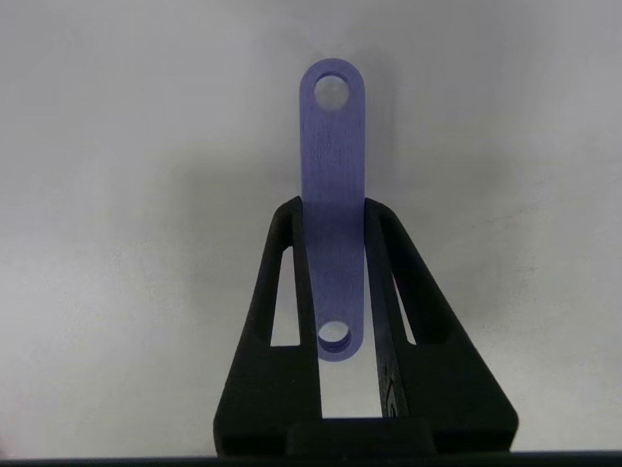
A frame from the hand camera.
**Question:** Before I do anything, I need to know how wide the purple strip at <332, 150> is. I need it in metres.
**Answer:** 0.017

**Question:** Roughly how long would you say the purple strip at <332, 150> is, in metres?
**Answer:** 0.088

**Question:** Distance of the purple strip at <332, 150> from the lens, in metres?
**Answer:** 0.114

